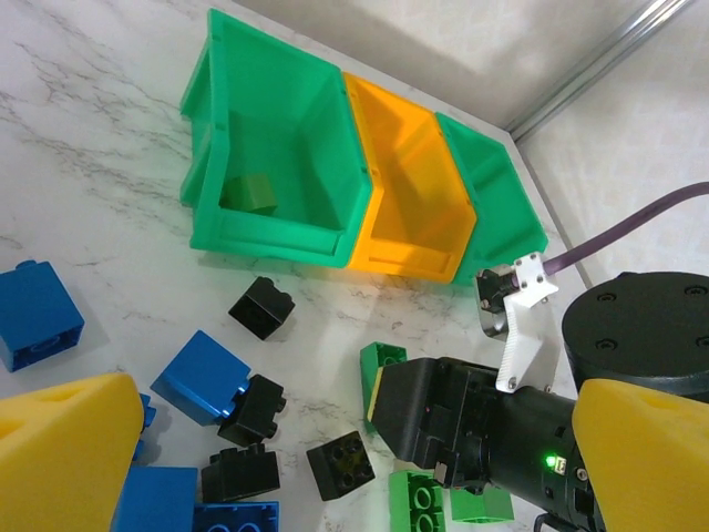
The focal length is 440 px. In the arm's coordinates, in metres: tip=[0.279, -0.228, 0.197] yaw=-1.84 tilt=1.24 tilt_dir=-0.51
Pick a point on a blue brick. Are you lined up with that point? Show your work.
Blue brick: pixel (203, 379)
Spot straight below the gripper: (162, 494)
Offset right in the image ≈ 0.006 m
Offset up in the image ≈ 0.057 m
Image right, in the arm's axes = (cos(yaw), sin(yaw)) = (cos(-1.84), sin(-1.84)) = (-0.266, -0.964)
Image up, in the arm's axes = (-sin(yaw), cos(yaw)) = (0.964, -0.266)
Move = offset right * image right + offset up * image up = 0.006 * (-0.266, -0.964) + 0.057 * (0.964, -0.266) = (0.053, -0.021) m
Goal = tip + move = (0.279, -0.228) + (0.053, -0.021) = (0.332, -0.249) m
Length of the move = sqrt(0.053^2 + (-0.021)^2) = 0.057 m
Lined up (within 0.02 m)? 0.057 >= 0.02, so no
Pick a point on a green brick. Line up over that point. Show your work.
Green brick: pixel (414, 492)
Spot straight below the gripper: (162, 494)
Offset right in the image ≈ 0.161 m
Offset up in the image ≈ 0.019 m
Image right, in the arm's axes = (cos(yaw), sin(yaw)) = (cos(-1.84), sin(-1.84)) = (-0.266, -0.964)
Image up, in the arm's axes = (-sin(yaw), cos(yaw)) = (0.964, -0.266)
Move = offset right * image right + offset up * image up = 0.161 * (-0.266, -0.964) + 0.019 * (0.964, -0.266) = (-0.025, -0.160) m
Goal = tip + move = (0.279, -0.228) + (-0.025, -0.160) = (0.254, -0.388) m
Length of the move = sqrt((-0.025)^2 + (-0.160)^2) = 0.162 m
Lined up before moving (within 0.02 m)? 0.162 >= 0.02, so no
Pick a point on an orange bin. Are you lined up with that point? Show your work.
Orange bin: pixel (419, 218)
Spot straight below the gripper: (162, 494)
Offset right in the image ≈ 0.183 m
Offset up in the image ≈ 0.273 m
Image right, in the arm's axes = (cos(yaw), sin(yaw)) = (cos(-1.84), sin(-1.84)) = (-0.266, -0.964)
Image up, in the arm's axes = (-sin(yaw), cos(yaw)) = (0.964, -0.266)
Move = offset right * image right + offset up * image up = 0.183 * (-0.266, -0.964) + 0.273 * (0.964, -0.266) = (0.214, -0.249) m
Goal = tip + move = (0.279, -0.228) + (0.214, -0.249) = (0.493, -0.477) m
Length of the move = sqrt(0.214^2 + (-0.249)^2) = 0.328 m
Lined up (within 0.02 m)? 0.328 >= 0.02, so no
